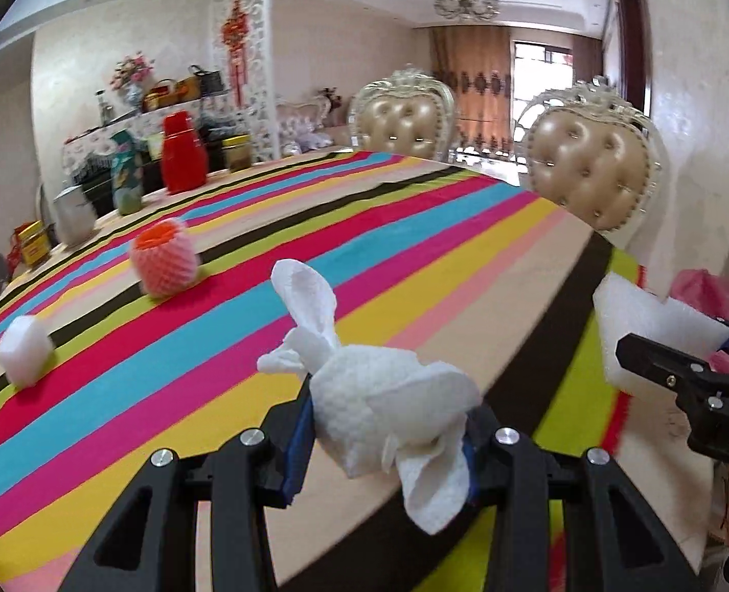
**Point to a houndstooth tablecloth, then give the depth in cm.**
not visible

**Could you figure out which of the spot at <177, 242> and the spot at <315, 480> is farther away?**
the spot at <177, 242>

**Would you say the spot at <320, 56> or the spot at <640, 269> is farther from the camera?**
the spot at <320, 56>

**Which of these is closer to the viewer: the spot at <224, 352> or the crumpled paper tissue at <382, 404>?**
the crumpled paper tissue at <382, 404>

